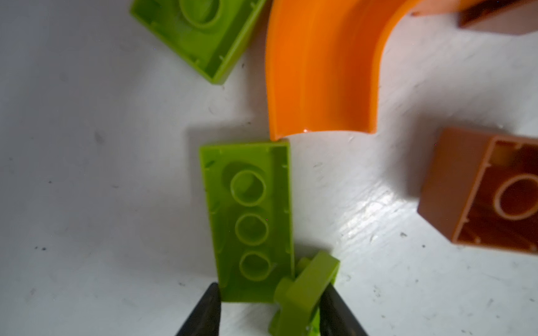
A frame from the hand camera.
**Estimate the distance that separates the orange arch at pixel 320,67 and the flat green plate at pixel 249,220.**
57mm

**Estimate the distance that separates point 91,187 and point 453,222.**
142mm

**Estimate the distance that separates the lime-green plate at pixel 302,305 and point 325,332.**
23mm

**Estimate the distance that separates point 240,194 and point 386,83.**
65mm

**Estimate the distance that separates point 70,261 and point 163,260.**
51mm

